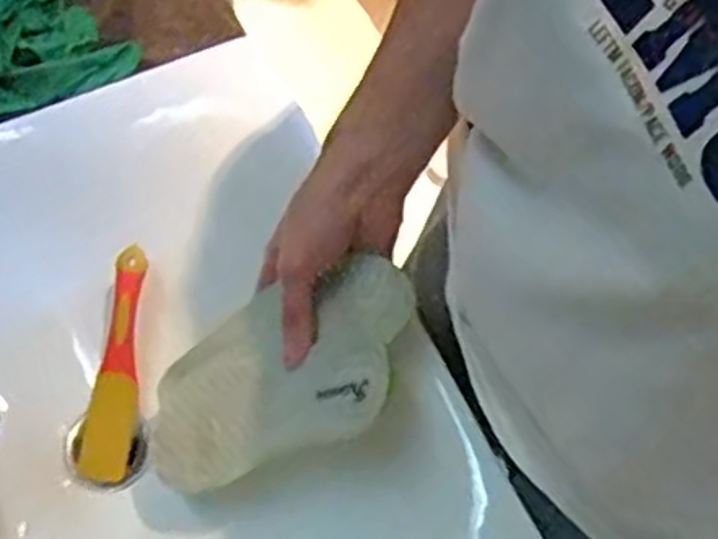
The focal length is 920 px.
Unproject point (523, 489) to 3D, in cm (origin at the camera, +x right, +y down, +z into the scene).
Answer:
(9.4, 12.6, 54.9)

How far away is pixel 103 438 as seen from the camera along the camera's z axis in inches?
25.56

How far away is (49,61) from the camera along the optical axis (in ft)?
2.635

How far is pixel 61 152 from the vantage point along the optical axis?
2.291 feet

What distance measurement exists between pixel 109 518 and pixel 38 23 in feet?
1.481

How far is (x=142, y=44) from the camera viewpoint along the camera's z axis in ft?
2.810

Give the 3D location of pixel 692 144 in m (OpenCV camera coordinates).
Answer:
(0.081, -0.031, 0.227)

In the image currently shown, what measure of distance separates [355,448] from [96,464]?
221mm

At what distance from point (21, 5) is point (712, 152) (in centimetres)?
73.2

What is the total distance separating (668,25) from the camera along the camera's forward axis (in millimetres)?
233

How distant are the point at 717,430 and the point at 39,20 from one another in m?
0.722

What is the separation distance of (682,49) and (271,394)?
1.217 ft

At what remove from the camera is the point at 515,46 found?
0.963ft

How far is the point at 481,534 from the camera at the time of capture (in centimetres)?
56.7

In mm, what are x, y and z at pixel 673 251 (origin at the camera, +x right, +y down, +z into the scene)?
(80, -5, 242)

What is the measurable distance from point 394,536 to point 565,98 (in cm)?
39.8

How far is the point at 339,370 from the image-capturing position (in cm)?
53.9

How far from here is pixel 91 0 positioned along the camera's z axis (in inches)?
33.71
